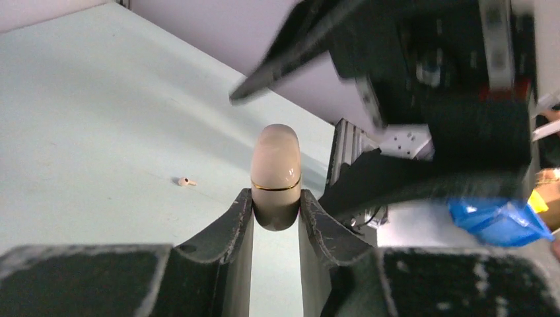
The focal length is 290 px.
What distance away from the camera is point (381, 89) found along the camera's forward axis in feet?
0.637

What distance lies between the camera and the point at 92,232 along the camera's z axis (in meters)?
0.383

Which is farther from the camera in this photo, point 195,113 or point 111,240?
point 195,113

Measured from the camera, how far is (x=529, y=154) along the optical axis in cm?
14.3

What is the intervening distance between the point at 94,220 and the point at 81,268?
437mm

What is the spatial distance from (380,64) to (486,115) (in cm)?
6.2

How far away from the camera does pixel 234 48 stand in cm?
83.6

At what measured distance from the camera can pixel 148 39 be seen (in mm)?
723

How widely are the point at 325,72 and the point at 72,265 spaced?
845 millimetres

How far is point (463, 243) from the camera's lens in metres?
0.758

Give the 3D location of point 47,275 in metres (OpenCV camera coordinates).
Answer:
(-0.027, 0.014, 0.033)

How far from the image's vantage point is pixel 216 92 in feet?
2.291

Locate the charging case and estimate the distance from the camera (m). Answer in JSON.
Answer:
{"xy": [276, 165], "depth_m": 0.122}

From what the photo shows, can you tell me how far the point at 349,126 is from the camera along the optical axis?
2.929 feet

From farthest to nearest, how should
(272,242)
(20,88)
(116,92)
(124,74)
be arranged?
(124,74), (116,92), (20,88), (272,242)

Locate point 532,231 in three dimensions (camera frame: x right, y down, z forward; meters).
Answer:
(0.670, 0.194, 0.752)

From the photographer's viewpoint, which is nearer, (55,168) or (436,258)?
(436,258)

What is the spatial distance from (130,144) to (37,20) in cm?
37.0
